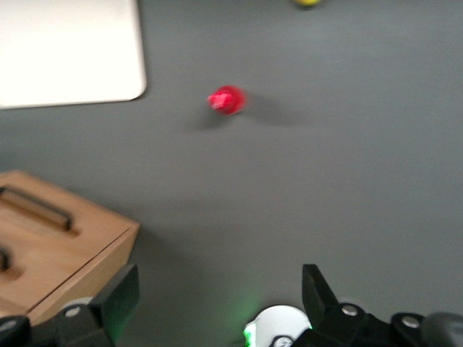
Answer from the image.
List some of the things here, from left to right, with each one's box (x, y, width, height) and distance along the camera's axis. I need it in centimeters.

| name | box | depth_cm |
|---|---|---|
| wooden box | [0, 171, 139, 154] | 53.0 |
| silver laptop | [0, 0, 146, 108] | 61.2 |
| red push pin | [208, 85, 38, 31] | 47.0 |

